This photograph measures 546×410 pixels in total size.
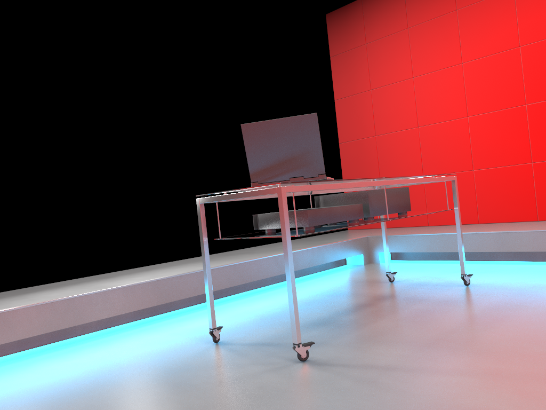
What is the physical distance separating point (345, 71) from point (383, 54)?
492mm

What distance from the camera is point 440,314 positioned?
2.30 meters

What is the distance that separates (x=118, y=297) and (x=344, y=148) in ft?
11.4

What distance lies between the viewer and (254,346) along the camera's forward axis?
6.84 feet

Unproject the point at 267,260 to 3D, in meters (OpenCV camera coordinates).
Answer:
(-0.04, 0.40, 3.40)

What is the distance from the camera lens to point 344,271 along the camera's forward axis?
13.1 feet

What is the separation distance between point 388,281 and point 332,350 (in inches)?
59.5

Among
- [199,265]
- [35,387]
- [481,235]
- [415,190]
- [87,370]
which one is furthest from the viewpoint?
[415,190]

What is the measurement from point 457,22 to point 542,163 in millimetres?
1509

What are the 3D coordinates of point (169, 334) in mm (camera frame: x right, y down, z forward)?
(-534, 670, 2448)

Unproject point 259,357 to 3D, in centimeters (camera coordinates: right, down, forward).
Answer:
(-5, 62, 191)

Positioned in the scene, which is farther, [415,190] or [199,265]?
[415,190]

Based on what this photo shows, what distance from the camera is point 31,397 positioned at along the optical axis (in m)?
1.72

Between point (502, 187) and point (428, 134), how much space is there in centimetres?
87

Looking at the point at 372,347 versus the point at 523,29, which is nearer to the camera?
the point at 372,347

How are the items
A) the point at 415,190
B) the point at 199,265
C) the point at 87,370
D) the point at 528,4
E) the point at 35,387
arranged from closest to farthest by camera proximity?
the point at 35,387, the point at 87,370, the point at 199,265, the point at 528,4, the point at 415,190

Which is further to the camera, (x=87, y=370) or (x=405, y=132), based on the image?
(x=405, y=132)

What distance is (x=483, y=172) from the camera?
170 inches

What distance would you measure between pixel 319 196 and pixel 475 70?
2.55 meters

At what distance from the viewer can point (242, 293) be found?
3419 mm

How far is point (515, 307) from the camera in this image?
2.29 m

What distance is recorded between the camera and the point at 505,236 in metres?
3.47

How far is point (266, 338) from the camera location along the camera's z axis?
2.18 metres
